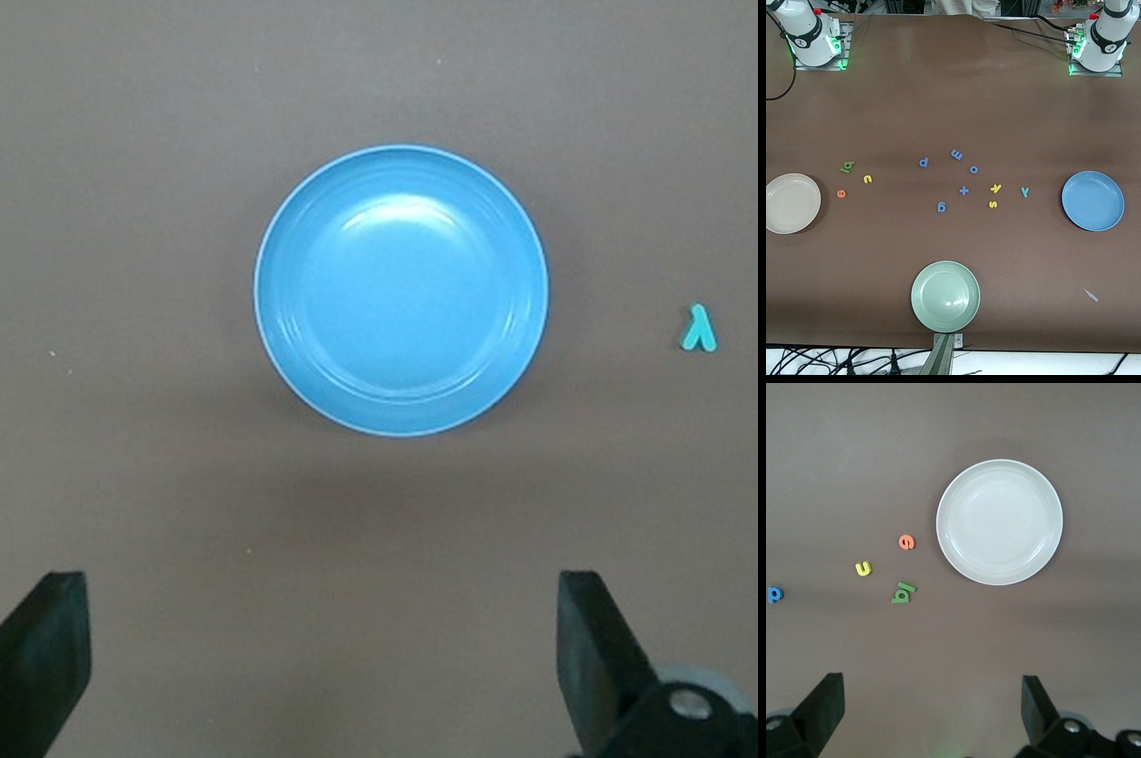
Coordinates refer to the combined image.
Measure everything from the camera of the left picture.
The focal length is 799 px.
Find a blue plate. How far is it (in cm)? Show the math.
Location: (399, 292)
Opposite edges: (254, 291), (547, 291)
Span in pixels = 547 - 254 = 293 px
Real span: about 19.8 cm
Depth = focal length * real span / span in pixels = 799 * 19.8 / 293 = 54.0 cm
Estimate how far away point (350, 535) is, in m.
0.58
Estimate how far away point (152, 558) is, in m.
0.59
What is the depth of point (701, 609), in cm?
58.0
